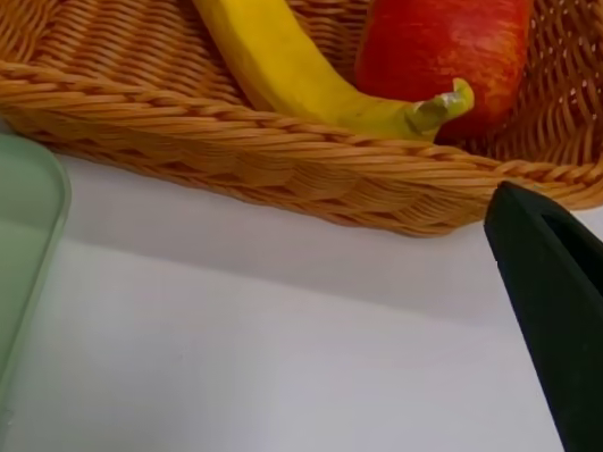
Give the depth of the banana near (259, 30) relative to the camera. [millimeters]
The camera is separated from the banana near (259, 30) by 351 millimeters.

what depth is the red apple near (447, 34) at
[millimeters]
The camera sees the red apple near (447, 34) at a depth of 316 millimeters.

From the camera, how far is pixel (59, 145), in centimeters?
Pixel (59, 145) appears at a camera distance of 33.7 centimeters.

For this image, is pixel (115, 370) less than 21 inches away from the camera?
Yep

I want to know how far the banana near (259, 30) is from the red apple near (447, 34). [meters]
The segment joining the banana near (259, 30) and the red apple near (447, 34) has a length of 0.086 meters.

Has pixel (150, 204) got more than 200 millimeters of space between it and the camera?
Yep

